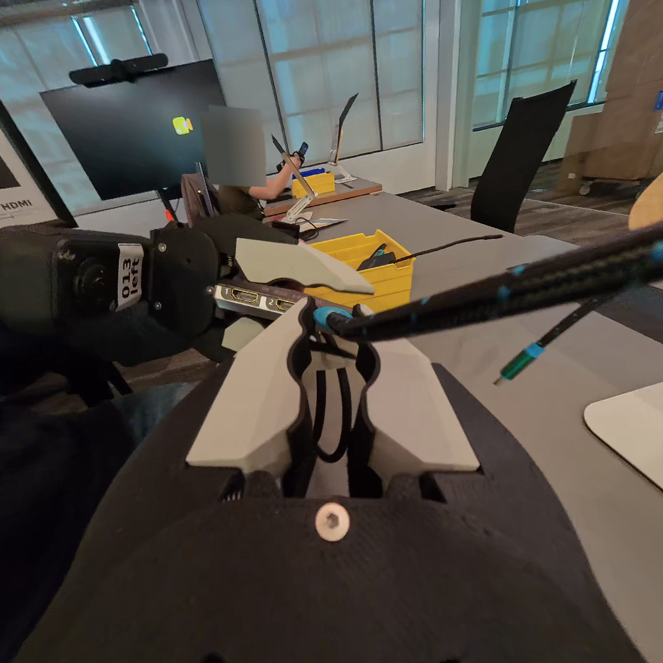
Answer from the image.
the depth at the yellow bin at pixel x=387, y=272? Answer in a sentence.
The scene depth at the yellow bin at pixel x=387, y=272 is 42.6 centimeters.
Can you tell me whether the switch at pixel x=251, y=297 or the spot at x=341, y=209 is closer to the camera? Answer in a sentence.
Of the spot at x=341, y=209 and the switch at pixel x=251, y=297, the one nearer the lens is the switch at pixel x=251, y=297.
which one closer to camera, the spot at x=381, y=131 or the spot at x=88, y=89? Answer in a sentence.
The spot at x=381, y=131 and the spot at x=88, y=89 differ in depth, and the closer of them is the spot at x=88, y=89.
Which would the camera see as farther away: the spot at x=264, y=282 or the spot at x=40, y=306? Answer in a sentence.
Checking the spot at x=264, y=282 against the spot at x=40, y=306, the farther from the camera turns out to be the spot at x=264, y=282.
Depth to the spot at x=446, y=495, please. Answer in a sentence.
The spot at x=446, y=495 appears at a camera distance of 5.8 centimeters.
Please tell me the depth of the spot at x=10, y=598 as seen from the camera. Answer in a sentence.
The estimated depth of the spot at x=10, y=598 from the camera is 19.6 centimeters.
